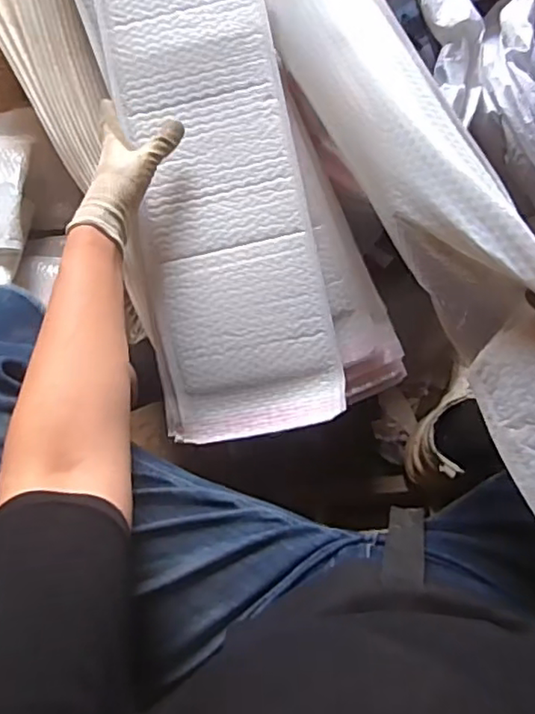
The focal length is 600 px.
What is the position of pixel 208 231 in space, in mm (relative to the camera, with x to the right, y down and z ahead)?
(-58, -141, 605)

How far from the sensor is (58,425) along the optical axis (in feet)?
1.402

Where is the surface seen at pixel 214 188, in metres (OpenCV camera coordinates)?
(-0.053, -0.186, 0.600)

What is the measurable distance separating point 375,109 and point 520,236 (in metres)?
0.164

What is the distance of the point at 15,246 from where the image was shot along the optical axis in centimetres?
77.7

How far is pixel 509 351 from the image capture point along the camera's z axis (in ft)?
1.355

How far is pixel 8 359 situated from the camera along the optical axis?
1.607 feet

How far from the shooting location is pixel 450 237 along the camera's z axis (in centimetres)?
40.5

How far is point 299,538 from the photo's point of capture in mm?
554

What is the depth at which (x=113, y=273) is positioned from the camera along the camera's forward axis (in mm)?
517

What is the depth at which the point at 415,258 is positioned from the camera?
0.449 m

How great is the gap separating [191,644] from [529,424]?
30.5cm

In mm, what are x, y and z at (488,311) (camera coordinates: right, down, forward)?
(163, -41, 426)

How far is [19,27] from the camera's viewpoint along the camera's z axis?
0.665m
